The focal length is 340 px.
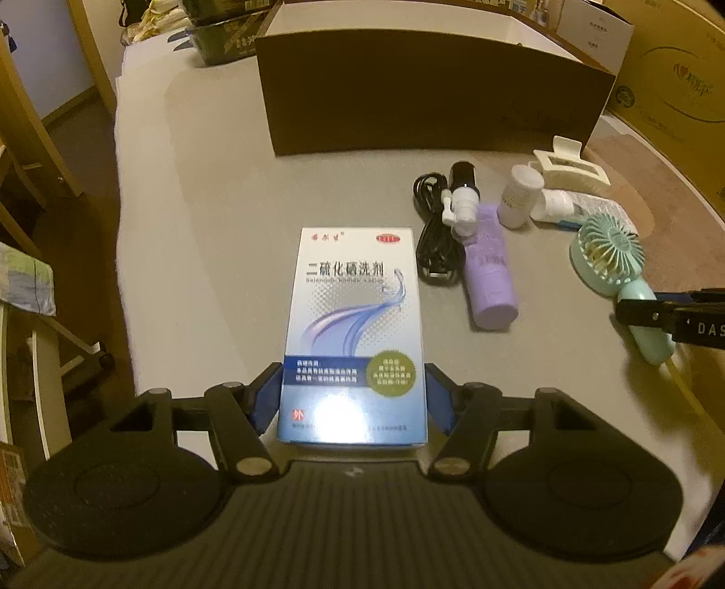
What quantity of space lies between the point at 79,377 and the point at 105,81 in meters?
1.381

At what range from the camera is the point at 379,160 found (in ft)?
0.946

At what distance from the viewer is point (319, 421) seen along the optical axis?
127 millimetres

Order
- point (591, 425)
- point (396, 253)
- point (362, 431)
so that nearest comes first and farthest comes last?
point (591, 425), point (362, 431), point (396, 253)

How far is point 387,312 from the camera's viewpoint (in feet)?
0.505

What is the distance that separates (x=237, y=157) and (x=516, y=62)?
27.0 centimetres

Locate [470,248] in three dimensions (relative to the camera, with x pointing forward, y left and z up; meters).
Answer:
(0.211, -0.076, 0.025)

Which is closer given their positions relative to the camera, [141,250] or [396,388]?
[396,388]

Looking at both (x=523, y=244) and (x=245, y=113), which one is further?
(x=245, y=113)

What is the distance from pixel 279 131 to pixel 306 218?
9.0 centimetres

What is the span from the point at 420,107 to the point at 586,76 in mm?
175

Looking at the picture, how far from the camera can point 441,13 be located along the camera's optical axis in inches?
13.83

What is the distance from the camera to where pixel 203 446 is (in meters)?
0.160

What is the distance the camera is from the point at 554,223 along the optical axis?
9.87 inches

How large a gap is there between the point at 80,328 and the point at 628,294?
1110 millimetres

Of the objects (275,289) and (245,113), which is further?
(245,113)

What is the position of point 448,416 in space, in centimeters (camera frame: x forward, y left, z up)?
(10.6, -3.2, -4.4)

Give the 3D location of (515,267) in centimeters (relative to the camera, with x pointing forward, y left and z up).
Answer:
(22.7, -11.8, 1.4)

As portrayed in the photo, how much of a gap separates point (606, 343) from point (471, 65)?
0.787ft

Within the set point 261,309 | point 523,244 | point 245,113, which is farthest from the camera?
point 245,113

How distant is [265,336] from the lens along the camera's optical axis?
0.201 metres

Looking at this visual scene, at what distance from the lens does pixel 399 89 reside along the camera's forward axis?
0.242 m

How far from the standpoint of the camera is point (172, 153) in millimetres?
310
